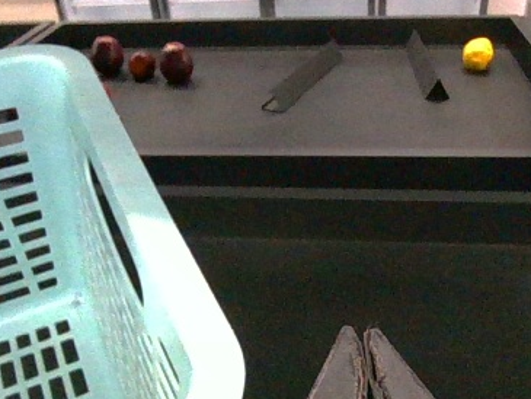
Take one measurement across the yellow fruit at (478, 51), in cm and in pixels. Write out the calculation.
Physical span ≈ 8.0 cm
Edge pixels: (478, 37), (478, 73)
Apparent span = 73 - 37 = 36 px
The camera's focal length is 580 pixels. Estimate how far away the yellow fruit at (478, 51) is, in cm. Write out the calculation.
Depth = focal length × physical span / apparent span = 580 × 8.0 / 36 = 128.9 cm
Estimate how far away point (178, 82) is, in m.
1.272
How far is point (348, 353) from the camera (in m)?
0.089
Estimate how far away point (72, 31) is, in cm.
145.3
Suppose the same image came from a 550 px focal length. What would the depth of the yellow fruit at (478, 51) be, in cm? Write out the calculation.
Depth = focal length × physical span / apparent span = 550 × 8.0 / 36 = 122.2 cm
